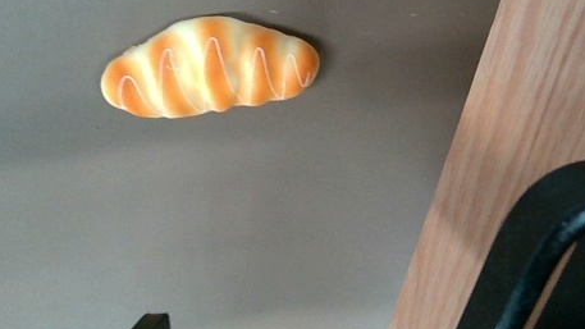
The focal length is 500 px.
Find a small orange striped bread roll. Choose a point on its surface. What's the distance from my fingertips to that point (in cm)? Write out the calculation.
Where the fingertips would meet: at (314, 295), depth ≈ 16.3 cm
Small orange striped bread roll: at (209, 67), depth ≈ 30.1 cm
Forward = object depth - fingertip depth = 30.1 - 16.3 = 13.8 cm
Right of the fingertips ≈ -7.4 cm
Down from the fingertips ≈ -9.5 cm
Distance = sqrt(forward^2 + right^2 + down^2) = sqrt(13.8^2 + (-7.4)^2 + (-9.5)^2) = 18.3 cm
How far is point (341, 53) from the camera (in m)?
0.353
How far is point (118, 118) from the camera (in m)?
0.342
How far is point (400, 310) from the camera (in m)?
0.217
